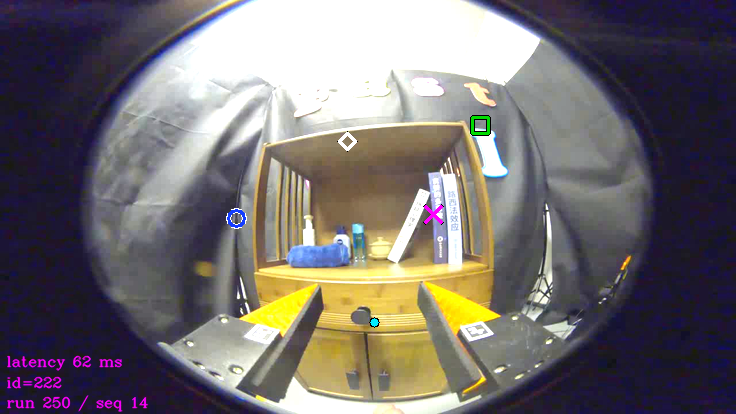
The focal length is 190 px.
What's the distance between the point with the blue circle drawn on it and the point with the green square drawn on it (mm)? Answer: about 1455 mm
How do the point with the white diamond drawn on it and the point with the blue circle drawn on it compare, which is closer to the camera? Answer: the point with the white diamond drawn on it
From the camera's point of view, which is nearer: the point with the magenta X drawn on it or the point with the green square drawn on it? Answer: the point with the magenta X drawn on it
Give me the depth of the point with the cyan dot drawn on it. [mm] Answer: about 345 mm
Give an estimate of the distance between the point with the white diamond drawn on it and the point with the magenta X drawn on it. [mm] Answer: about 346 mm
